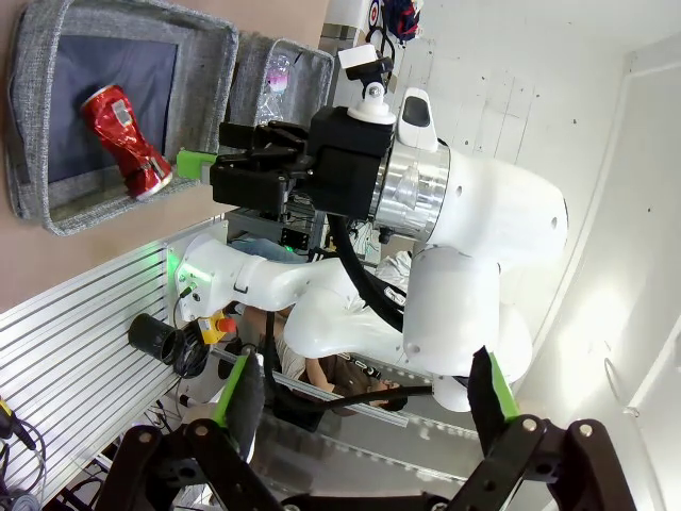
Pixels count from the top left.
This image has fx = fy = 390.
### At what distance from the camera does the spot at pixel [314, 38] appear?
0.811 m

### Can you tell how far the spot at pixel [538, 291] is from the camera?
3.296 m

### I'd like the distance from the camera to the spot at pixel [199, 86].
0.477 m

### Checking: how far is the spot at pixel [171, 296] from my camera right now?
0.836 m

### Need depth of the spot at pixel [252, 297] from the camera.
0.827 m

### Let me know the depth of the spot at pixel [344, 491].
2.716 m

